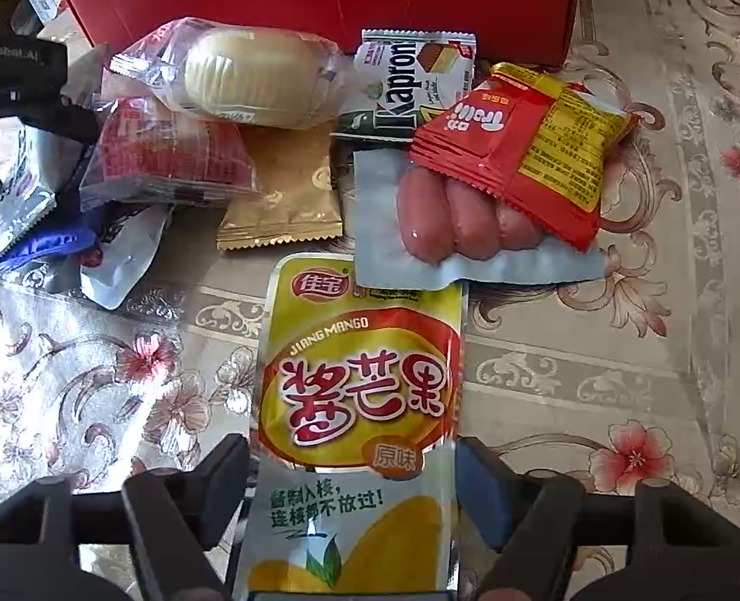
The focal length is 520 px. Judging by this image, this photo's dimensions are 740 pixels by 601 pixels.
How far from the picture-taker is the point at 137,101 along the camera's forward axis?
7.86 inches

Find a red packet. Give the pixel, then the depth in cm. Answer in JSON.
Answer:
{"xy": [169, 157], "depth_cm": 18.7}

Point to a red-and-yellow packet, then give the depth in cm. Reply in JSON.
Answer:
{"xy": [527, 132], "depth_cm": 18.6}

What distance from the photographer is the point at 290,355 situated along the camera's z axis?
18.2 cm

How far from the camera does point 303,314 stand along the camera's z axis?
0.19 meters

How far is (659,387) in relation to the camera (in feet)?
0.53

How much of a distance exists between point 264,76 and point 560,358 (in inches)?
6.13

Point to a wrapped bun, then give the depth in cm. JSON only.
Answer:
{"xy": [247, 76], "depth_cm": 19.2}

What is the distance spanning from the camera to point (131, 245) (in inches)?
7.65

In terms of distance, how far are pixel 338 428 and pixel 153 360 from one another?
8.0 centimetres

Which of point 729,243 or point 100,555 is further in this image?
point 729,243

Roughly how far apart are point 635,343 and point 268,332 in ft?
0.44

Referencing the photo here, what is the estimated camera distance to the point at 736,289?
174 millimetres

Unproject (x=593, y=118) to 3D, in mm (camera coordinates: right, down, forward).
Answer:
(90, -74, 189)

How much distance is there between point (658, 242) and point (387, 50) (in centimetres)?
15.4

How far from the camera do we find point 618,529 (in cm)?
7.8

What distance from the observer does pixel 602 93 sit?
230mm

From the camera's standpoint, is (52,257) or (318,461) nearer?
(318,461)

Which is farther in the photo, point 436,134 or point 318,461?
point 436,134

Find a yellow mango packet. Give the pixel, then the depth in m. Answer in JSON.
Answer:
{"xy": [355, 391], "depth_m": 0.172}

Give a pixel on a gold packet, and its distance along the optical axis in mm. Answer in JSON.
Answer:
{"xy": [282, 189], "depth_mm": 211}

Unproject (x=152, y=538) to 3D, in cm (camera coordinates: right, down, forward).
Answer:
(-3.2, 3.5, 6.7)

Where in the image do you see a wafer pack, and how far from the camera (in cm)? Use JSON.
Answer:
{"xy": [409, 76], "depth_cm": 22.3}
